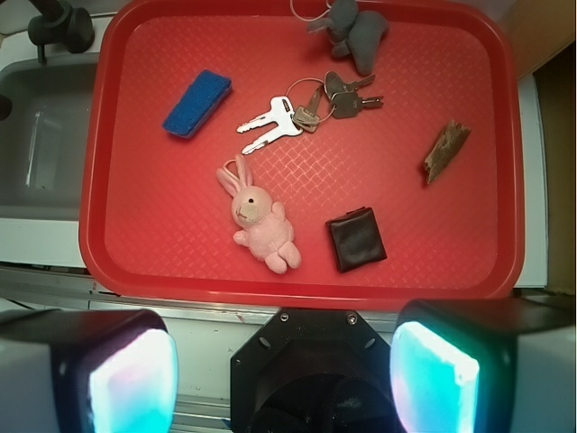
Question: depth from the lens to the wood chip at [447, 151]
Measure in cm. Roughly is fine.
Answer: 28 cm.

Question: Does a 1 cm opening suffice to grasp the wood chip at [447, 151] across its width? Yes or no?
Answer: No.

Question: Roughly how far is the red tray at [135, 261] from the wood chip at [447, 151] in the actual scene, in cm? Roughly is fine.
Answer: 32 cm.

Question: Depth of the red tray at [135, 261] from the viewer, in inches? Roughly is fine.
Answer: 11 in.

